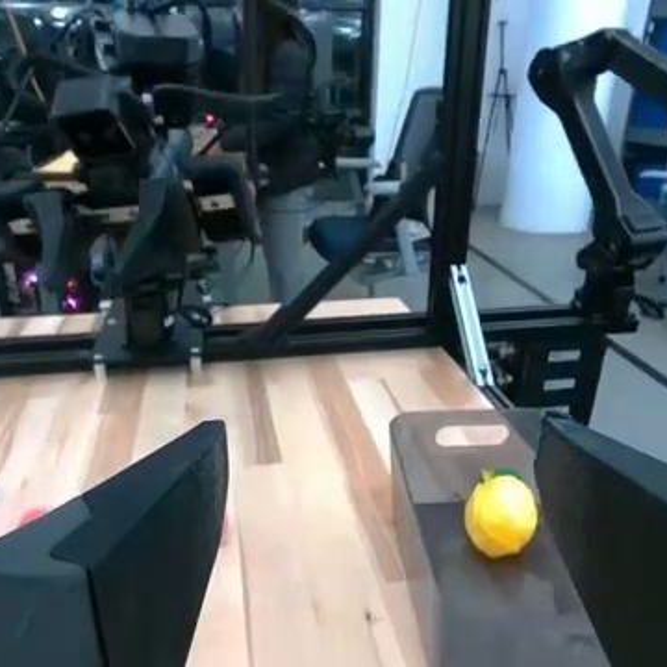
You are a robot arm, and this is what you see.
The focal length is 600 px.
1. How far apart sideways are the gripper tips and the yellow lemon, and in what direction? Tell me briefly.
Something like 4.4 in to the right.
2. Would the jaws have to travel up or down in the wrist-cam image to be aimed directly at the yellow lemon? Answer in a sentence.
Nudge it down.
3. Along the gripper's forward direction, how far do the fingertips have left to the yellow lemon? Tell me briefly.
Something like 10.0 in.
